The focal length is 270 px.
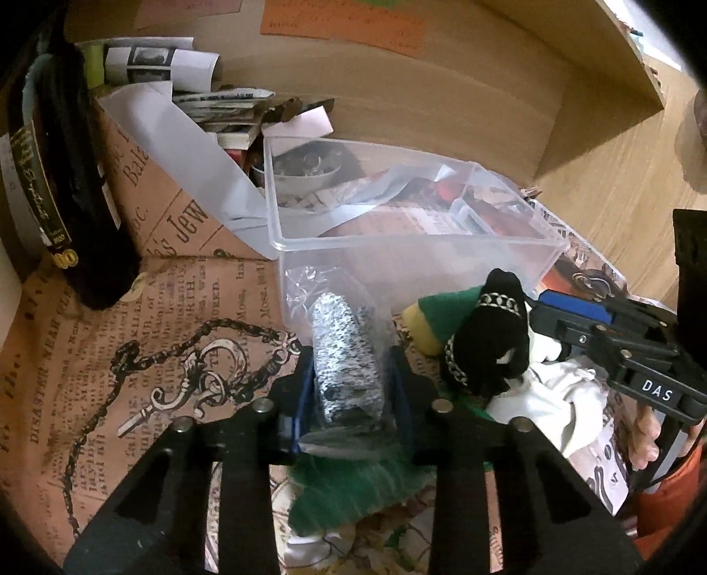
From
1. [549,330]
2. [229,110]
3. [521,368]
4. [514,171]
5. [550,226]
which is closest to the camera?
[521,368]

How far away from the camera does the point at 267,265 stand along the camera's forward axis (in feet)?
0.67

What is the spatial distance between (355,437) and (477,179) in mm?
320

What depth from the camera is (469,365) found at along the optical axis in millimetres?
118

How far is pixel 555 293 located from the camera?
0.15 meters

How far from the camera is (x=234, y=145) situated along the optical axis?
0.699 ft

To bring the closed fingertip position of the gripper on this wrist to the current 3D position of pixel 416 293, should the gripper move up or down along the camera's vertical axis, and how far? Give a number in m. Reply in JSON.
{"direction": "up", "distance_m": 0.030}

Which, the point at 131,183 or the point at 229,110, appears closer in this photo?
the point at 131,183

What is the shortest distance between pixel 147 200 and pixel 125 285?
71 millimetres

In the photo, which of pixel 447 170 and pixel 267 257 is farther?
pixel 447 170

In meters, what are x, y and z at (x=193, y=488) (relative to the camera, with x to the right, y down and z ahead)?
(-0.041, 0.051, 0.046)

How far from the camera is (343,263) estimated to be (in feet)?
0.44

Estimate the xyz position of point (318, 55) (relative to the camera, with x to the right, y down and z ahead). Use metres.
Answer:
(-0.042, -0.282, 0.241)

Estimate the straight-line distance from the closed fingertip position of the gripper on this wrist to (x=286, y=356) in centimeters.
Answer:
4.6

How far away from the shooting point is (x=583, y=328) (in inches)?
4.47

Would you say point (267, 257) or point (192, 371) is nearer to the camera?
point (192, 371)

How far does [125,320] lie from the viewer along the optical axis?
14.2 centimetres

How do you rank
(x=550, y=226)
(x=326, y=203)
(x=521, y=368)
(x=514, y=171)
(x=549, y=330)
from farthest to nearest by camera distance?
1. (x=514, y=171)
2. (x=326, y=203)
3. (x=550, y=226)
4. (x=549, y=330)
5. (x=521, y=368)

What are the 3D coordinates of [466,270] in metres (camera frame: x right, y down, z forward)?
(0.079, -0.011, 0.177)

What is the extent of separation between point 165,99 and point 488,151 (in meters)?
0.46

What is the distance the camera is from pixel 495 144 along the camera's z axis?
1.234 ft

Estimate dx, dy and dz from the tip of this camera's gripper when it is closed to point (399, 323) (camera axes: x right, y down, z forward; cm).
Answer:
(3.2, -0.9, 5.5)

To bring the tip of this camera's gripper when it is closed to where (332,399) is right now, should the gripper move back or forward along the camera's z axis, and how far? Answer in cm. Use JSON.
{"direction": "back", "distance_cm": 4.5}

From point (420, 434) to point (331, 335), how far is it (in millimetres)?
50

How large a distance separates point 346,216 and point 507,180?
36.4 centimetres

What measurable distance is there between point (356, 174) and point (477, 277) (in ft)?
0.57

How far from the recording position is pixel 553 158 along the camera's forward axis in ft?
1.23
